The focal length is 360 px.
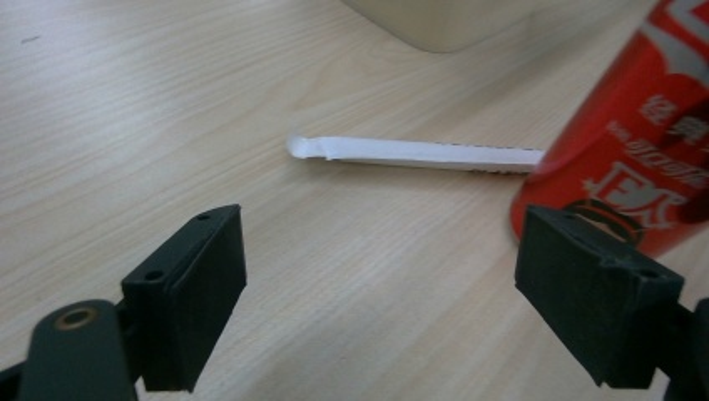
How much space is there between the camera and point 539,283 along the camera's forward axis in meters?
0.09

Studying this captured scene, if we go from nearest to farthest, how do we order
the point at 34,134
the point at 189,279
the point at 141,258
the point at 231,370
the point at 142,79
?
the point at 189,279
the point at 231,370
the point at 141,258
the point at 34,134
the point at 142,79

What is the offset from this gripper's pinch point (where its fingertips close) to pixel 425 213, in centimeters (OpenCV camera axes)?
(2.4, -0.2, 6.1)

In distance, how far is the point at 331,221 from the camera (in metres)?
0.17

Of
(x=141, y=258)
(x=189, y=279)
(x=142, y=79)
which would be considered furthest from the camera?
(x=142, y=79)

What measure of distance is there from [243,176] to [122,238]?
0.06 m

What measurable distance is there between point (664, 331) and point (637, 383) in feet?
0.04

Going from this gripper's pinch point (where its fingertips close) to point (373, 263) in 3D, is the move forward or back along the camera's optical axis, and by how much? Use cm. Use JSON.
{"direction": "forward", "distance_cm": 4.3}

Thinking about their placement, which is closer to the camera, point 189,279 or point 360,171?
point 189,279

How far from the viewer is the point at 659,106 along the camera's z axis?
104 millimetres

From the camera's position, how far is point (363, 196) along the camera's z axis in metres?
0.18

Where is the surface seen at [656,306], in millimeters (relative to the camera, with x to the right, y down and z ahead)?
(51, 18, 61)

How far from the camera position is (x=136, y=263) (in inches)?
5.80

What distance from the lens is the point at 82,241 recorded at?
0.15 metres

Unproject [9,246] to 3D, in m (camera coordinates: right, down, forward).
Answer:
(-0.141, 0.019, 0.147)

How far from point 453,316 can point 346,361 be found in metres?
0.05

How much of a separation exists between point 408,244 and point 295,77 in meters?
0.13

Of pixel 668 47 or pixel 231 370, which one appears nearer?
pixel 668 47

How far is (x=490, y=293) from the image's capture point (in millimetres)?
153

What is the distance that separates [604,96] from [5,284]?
22.7 centimetres

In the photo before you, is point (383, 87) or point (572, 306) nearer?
point (572, 306)

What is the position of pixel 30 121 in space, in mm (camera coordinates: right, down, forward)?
(-169, -42, 188)

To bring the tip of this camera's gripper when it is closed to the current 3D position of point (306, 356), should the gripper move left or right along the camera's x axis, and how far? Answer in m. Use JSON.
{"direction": "left", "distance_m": 0.027}

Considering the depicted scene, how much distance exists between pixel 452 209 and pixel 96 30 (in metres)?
0.26

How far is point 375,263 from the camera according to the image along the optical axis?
0.16 m

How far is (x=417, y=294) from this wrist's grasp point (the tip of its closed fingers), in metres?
0.05

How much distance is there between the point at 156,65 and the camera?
0.22m
